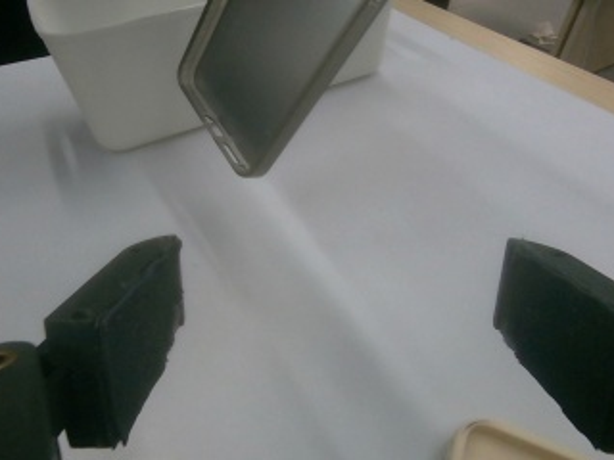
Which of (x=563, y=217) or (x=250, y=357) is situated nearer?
(x=250, y=357)

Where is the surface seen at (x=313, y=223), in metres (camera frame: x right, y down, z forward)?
(0.004, -0.004, 0.268)

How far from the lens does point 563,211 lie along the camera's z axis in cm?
27.3

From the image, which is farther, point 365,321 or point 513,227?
point 513,227

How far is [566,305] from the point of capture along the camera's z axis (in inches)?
2.69

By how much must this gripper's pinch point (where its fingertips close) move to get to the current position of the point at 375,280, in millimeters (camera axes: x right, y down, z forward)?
(31, 22, 125)

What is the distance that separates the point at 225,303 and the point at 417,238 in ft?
0.400

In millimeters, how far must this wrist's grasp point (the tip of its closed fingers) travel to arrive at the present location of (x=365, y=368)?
110

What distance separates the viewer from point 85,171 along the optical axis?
30.3 centimetres

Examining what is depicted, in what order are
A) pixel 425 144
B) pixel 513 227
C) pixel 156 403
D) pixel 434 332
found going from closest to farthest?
pixel 156 403 < pixel 434 332 < pixel 513 227 < pixel 425 144

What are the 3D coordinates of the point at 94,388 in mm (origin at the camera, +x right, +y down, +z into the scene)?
(-34, 25, 66)

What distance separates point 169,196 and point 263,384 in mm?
150

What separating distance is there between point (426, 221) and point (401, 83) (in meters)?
0.175

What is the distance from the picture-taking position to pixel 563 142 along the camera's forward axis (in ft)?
1.062

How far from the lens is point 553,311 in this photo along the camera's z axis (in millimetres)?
71

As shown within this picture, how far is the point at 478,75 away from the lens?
395 millimetres

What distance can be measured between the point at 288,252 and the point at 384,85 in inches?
8.41

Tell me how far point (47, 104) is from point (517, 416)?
1.371ft

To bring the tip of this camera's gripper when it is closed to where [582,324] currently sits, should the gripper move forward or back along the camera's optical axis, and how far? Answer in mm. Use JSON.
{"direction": "back", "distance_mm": 47}

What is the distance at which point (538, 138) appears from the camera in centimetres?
32.7

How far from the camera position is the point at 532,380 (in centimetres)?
19.7

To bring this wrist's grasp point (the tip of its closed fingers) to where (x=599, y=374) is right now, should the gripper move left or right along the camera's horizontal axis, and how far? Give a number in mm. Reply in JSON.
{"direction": "right", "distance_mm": 37}

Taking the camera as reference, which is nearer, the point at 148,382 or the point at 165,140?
the point at 148,382

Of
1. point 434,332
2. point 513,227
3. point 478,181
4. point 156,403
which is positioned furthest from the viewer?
point 478,181

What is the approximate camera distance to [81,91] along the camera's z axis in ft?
0.907

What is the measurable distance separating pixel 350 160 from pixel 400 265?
3.96 inches

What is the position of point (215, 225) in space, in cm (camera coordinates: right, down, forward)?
(-5.9, -0.3, 26.8)
